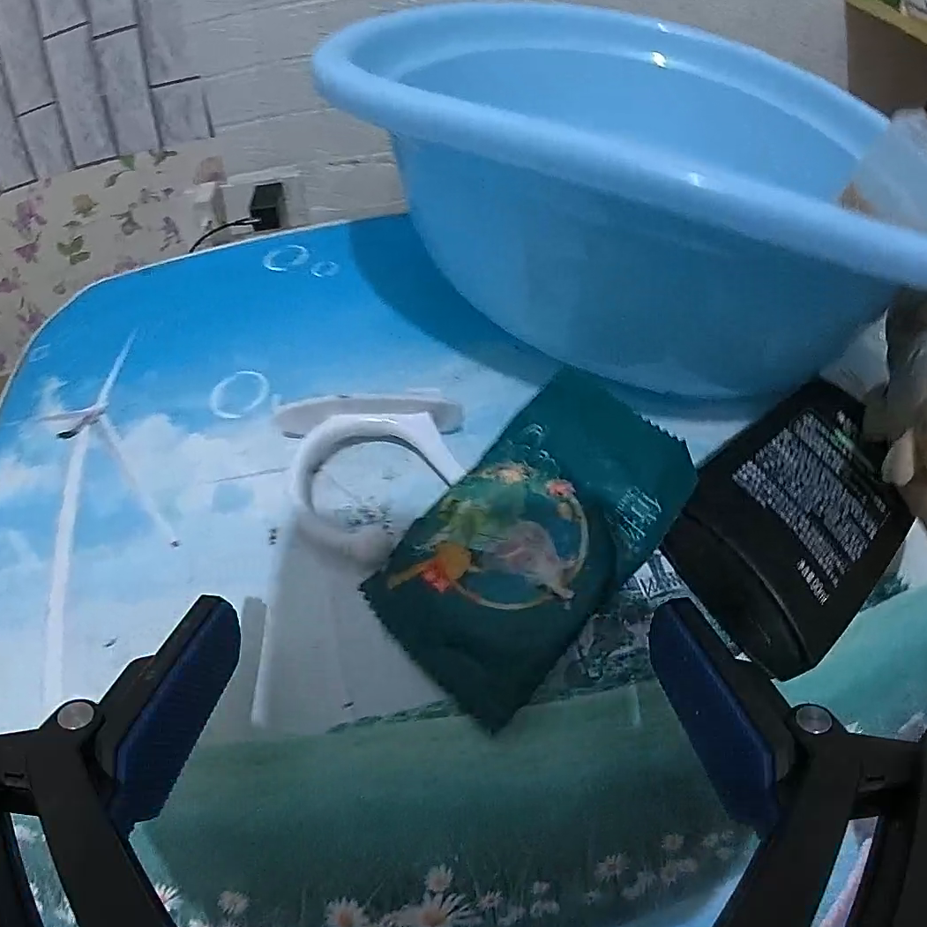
Estimate how far from the lens the dark green snack packet is.
(A) 84 millimeters
(B) 121 millimeters
(C) 175 millimeters
Answer: (B) 121 millimeters
Quick check: how far is the light blue plastic basin located at (626, 189) from the dark green snack packet located at (499, 575)?
(A) 40 millimeters
(B) 85 millimeters
Answer: (B) 85 millimeters
The dark green snack packet — how wide is it in reality?
(A) 46 millimeters
(B) 21 millimeters
(C) 10 millimeters
(D) 97 millimeters
Answer: (A) 46 millimeters
